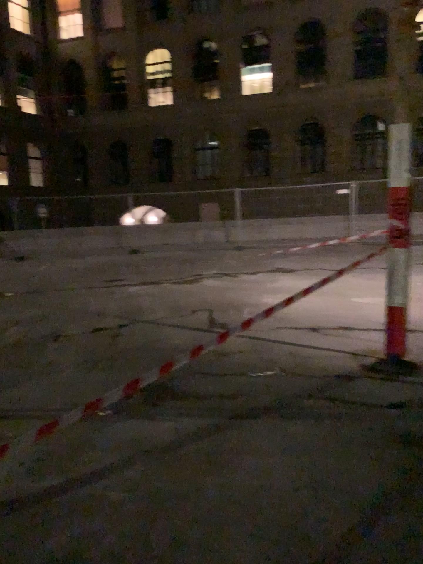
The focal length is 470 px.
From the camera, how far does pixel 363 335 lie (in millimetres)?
4887

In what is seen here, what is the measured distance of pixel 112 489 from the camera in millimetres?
2479

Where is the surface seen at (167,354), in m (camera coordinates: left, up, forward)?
(0.43, -0.79, 4.69)

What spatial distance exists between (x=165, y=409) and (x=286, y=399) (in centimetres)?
89

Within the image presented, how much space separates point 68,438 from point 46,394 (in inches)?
33.4

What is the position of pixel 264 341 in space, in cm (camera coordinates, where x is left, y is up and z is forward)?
(-56, -69, 489)

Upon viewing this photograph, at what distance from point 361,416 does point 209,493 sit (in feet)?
4.04

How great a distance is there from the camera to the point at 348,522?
2.09 metres

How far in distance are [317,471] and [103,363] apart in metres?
2.61

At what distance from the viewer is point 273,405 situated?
3354 mm

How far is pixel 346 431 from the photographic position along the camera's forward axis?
9.49 ft

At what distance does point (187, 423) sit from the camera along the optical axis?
3.18 m

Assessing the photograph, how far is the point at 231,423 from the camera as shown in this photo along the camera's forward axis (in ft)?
10.3

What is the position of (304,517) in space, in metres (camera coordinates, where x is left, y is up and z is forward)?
(-0.43, -1.11, 2.14)

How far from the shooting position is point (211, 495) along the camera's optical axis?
92.9 inches

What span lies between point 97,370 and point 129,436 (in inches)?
55.6

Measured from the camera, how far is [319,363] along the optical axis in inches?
163
